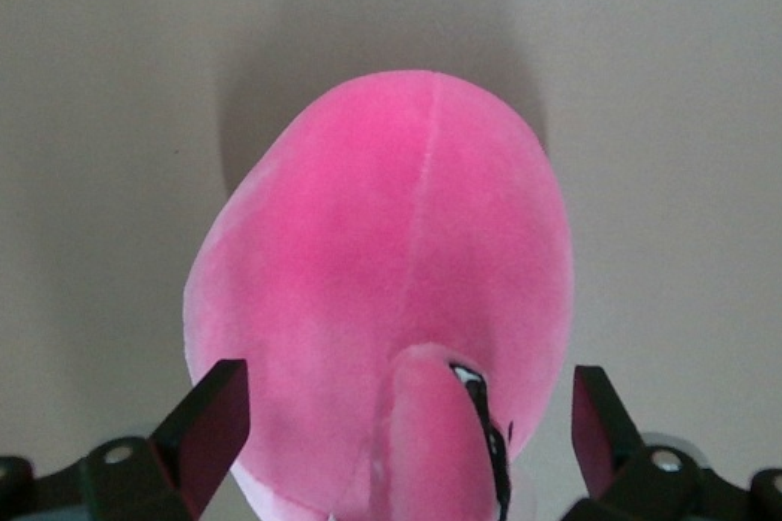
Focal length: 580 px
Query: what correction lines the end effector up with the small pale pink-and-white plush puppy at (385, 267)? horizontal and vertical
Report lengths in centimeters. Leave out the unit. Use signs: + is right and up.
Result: -0.6, 4.0
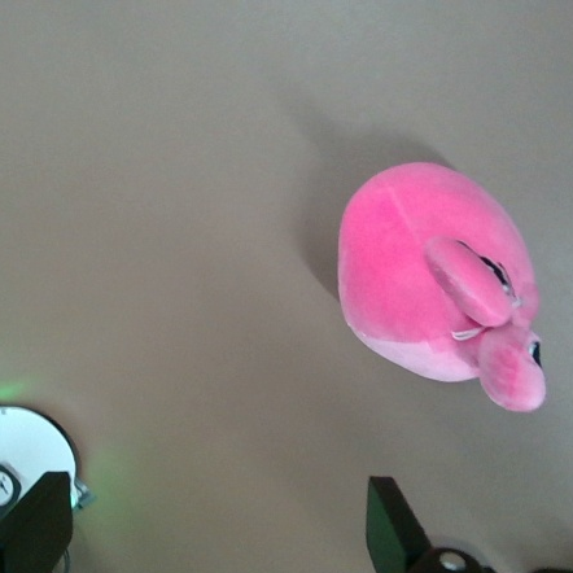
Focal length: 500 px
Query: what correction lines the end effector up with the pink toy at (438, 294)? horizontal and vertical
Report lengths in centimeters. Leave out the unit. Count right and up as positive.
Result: 13.4, 6.2
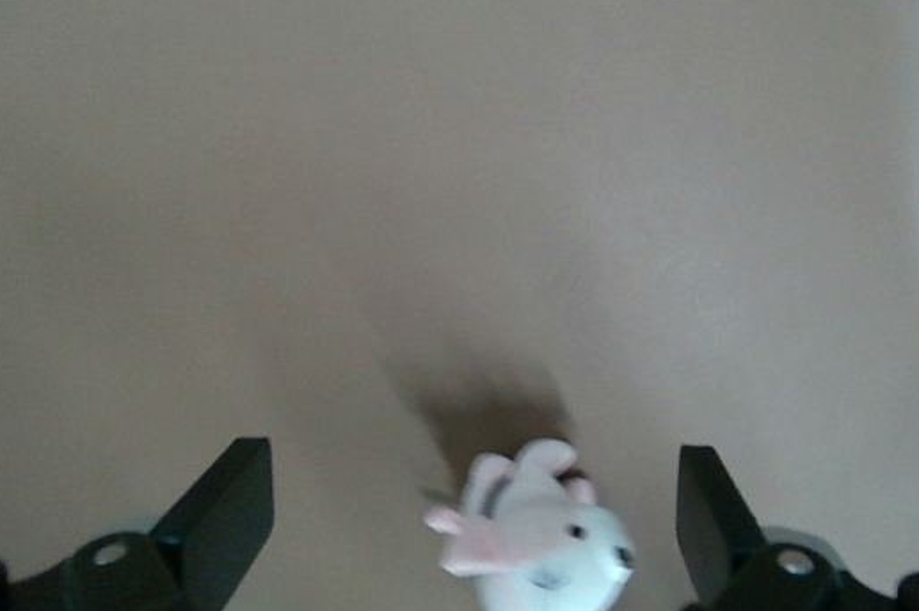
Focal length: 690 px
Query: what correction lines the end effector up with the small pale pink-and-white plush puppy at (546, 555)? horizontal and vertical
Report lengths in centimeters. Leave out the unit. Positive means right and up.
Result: 2.9, -19.7
